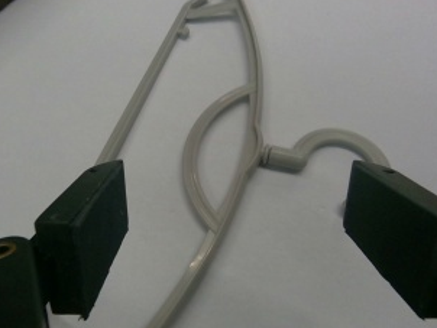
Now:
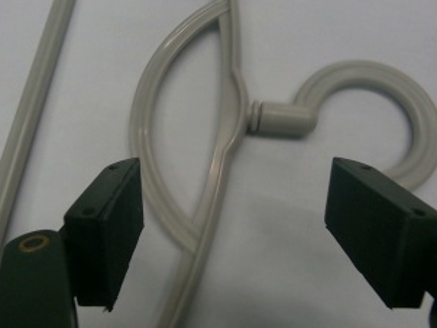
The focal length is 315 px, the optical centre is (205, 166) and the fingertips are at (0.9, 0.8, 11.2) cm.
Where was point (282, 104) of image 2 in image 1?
[285, 149]
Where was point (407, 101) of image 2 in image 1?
[370, 158]
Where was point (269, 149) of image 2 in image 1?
[274, 177]
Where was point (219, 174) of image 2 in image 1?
[238, 184]
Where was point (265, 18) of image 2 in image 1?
[279, 98]
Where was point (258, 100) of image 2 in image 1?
[269, 144]
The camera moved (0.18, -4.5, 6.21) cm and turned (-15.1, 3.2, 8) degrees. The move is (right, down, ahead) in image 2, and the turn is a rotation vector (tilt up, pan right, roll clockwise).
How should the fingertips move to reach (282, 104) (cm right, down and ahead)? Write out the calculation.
In image 1: (285, 149)
Lens distortion: small
Corrected for the turn = (285, 149) rotated by (15.1, -3.2, -8) degrees = (261, 53)
Parallax in y = 53 - 104 = -51 px
Pixels from centre = 53 - 166 = -113 px
Depth = (focal length * move down - pixels from centre * move ahead) / parallax = (315 * (-4.5) - (-113) * 6.21) / (-51) = (-1417.5 - (-701.73)) / (-51) = -715.77 / (-51) = 14.0 cm
Right of the camera = (x - centre x) * depth / focal length = (282 - 205) * 14.0 / 315 = 3.4 cm
Down from the camera = (y - centre y) * depth / focal length = (104 - 166) * 14.0 / 315 = -2.8 cm
Offset = (right, down, depth) - fingertips = (3.4, -2.8, 14.0) - (0.9, 0.8, 11.2) = (2.5, -3.6, 2.8) cm
Between the fingers? no
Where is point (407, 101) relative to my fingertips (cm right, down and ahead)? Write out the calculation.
In image 1: (370, 158)
Lens distortion: small
Corrected for the turn = (370, 158) rotated by (15.1, -3.2, -8) degrees = (347, 51)
Parallax in x = 347 - 407 = -60 px
Pixels from centre = 347 - 205 = 142 px
Depth = (focal length * move right - pixels from centre * move ahead) / parallax = (315 * 0.18 - 142 * 6.21) / (-60) = (56.7 - 881.82) / (-60) = -825.12 / (-60) = 13.8 cm
Right of the camera = (x - centre x) * depth / focal length = (407 - 205) * 13.8 / 315 = 8.8 cm
Down from the camera = (y - centre y) * depth / focal length = (101 - 166) * 13.8 / 315 = -2.8 cm
Offset = (right, down, depth) - fingertips = (8.8, -2.8, 13.8) - (0.9, 0.8, 11.2) = (7.9, -3.6, 2.6) cm
Between the fingers? no
